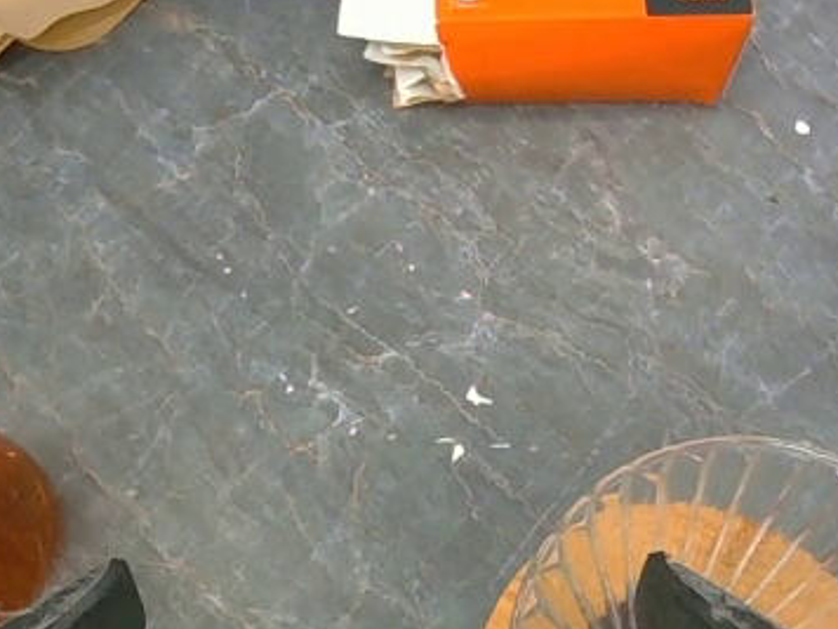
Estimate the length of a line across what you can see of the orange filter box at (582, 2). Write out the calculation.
Actual size ≈ 12.8 cm
Opposite edges: (436, 2), (752, 2)
Size in pixels = 752 - 436 = 316 px
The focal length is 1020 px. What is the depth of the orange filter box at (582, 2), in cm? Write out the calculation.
Depth = focal length · actual size / size in pixels = 1020 · 12.8 / 316 = 41.3 cm
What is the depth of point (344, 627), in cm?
38.3
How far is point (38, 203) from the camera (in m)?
0.438
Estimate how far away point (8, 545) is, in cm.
36.7
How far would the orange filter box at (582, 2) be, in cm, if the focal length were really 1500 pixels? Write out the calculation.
Depth = focal length · actual size / size in pixels = 1500 · 12.8 / 316 = 60.8 cm
